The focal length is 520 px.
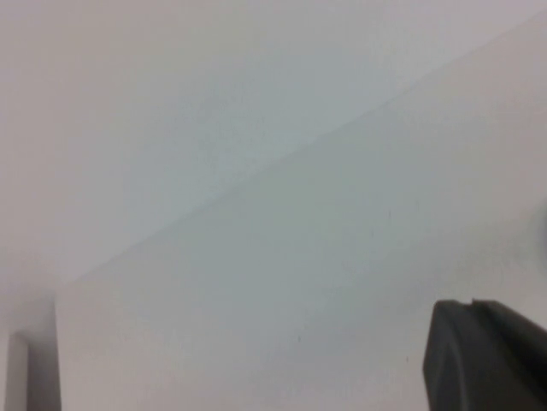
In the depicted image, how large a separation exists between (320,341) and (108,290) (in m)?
0.305

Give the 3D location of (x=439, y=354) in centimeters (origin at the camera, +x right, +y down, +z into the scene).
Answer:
(3.4, 3.0, 10.8)

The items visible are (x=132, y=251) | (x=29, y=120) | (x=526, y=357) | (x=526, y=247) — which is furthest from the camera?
(x=132, y=251)

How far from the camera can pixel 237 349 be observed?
1.573 ft

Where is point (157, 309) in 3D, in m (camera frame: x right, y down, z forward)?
(-0.129, 0.108, 0.569)

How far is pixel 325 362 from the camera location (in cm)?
42.9

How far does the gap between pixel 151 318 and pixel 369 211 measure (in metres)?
0.259

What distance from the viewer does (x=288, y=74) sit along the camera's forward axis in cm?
60.7

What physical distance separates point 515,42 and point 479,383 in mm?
682

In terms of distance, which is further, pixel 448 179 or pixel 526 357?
pixel 448 179

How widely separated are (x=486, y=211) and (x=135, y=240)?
40.7 centimetres

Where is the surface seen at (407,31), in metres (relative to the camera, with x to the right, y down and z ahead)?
(0.159, -0.217, 0.634)

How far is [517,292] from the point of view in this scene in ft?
1.317

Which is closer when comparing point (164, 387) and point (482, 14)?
point (164, 387)

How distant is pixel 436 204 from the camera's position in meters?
0.508

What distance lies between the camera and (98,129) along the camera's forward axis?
562mm

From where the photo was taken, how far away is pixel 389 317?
43.5 centimetres

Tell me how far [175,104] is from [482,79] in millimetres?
365

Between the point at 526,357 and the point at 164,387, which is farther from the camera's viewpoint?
the point at 164,387

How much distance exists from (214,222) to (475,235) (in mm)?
314

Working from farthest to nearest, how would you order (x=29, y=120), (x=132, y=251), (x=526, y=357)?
(x=132, y=251) → (x=29, y=120) → (x=526, y=357)

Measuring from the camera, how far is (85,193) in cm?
59.4

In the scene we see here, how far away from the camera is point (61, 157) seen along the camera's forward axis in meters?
0.565
